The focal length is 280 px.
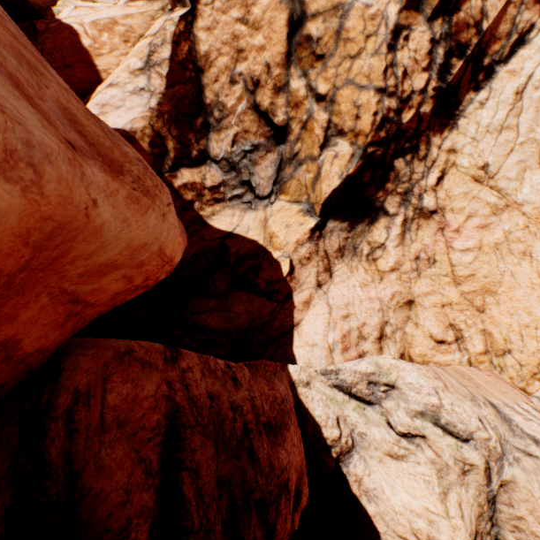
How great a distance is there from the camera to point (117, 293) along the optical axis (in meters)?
6.61

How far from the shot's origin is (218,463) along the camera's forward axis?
6.33 m

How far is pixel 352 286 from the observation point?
43.6ft

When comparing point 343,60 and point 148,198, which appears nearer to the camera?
point 148,198

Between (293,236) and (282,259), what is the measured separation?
4.35 ft

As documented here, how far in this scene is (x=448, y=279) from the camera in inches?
509

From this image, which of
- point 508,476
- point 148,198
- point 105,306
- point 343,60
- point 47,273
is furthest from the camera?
point 343,60

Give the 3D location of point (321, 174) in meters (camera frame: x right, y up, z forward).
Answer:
(2.41, 4.46, 13.15)

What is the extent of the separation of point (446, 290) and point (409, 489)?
8.14 meters

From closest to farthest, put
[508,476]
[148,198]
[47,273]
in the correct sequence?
1. [47,273]
2. [148,198]
3. [508,476]

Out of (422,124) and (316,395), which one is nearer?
(316,395)

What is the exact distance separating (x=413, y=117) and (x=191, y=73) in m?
11.0

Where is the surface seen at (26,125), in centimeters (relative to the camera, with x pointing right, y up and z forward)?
(-245, 146, 286)

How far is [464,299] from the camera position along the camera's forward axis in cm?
1273

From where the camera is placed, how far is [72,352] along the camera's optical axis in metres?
6.92

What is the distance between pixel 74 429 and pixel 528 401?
14.1m

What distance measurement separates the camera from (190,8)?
14.0 metres

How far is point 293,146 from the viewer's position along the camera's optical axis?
13.8 meters

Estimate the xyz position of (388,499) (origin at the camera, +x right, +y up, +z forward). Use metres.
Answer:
(3.65, -7.06, 8.70)

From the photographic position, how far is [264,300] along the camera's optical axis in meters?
11.8

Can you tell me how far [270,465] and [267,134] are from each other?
45.7 ft

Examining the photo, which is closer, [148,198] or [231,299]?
[148,198]

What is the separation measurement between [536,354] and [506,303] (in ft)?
7.85
